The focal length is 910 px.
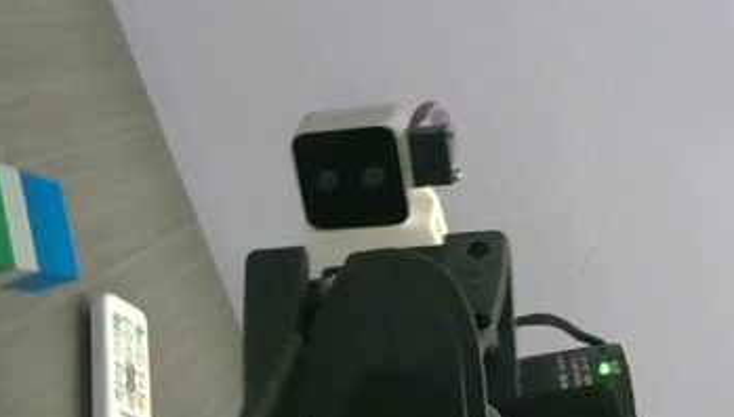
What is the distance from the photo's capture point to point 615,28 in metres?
0.774

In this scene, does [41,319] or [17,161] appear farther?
[17,161]

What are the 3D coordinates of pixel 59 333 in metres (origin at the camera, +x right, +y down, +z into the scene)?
(-0.197, 0.081, 0.590)

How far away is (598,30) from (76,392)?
0.505 m

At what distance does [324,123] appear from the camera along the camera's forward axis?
1.162ft

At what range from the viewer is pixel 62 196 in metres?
0.588

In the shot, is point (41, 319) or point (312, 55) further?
point (312, 55)

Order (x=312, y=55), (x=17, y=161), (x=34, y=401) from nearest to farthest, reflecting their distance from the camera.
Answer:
(x=34, y=401)
(x=17, y=161)
(x=312, y=55)

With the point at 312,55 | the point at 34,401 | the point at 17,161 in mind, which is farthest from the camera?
the point at 312,55

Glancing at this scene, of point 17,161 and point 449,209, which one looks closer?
point 17,161

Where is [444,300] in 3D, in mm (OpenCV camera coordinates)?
(7, 9, 85)

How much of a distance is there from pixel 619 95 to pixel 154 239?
1.343ft

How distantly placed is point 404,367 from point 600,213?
75.0 centimetres

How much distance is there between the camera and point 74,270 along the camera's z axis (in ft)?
1.879

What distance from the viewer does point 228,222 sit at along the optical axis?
2.793 ft

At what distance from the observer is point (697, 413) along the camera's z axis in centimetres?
81.9

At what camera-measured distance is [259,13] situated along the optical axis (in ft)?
2.696

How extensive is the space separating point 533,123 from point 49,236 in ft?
1.387

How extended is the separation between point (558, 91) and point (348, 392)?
0.739 metres

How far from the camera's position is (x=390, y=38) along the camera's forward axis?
31.79 inches

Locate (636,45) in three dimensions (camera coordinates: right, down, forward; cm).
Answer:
(22.9, -13.7, 77.3)

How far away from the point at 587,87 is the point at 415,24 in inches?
6.22

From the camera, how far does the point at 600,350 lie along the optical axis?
0.395 m
